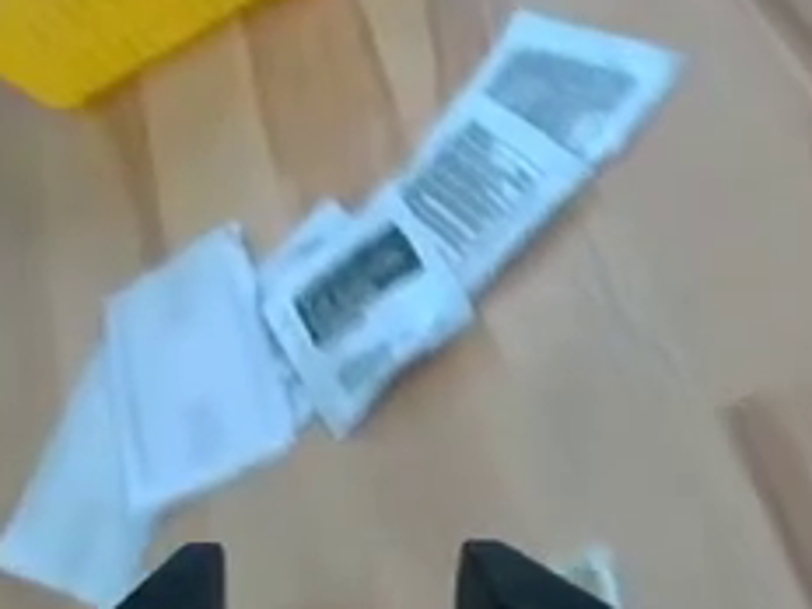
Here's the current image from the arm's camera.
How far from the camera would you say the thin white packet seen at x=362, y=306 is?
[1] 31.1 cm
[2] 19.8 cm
1
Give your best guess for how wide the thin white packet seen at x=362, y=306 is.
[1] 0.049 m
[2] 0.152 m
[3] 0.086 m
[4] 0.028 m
1
